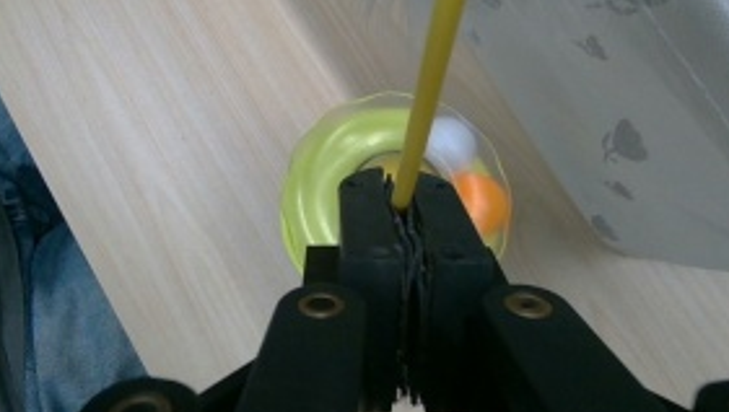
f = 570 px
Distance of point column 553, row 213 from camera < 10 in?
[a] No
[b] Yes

a

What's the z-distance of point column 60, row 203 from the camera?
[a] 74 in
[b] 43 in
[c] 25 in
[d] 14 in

d

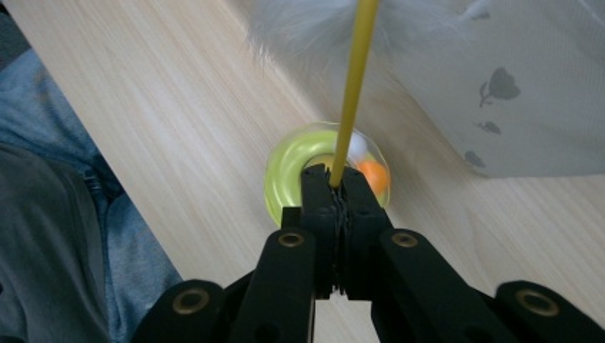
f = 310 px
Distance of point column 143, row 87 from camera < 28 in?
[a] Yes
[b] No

a

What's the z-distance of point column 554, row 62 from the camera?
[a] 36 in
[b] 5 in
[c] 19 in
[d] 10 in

b

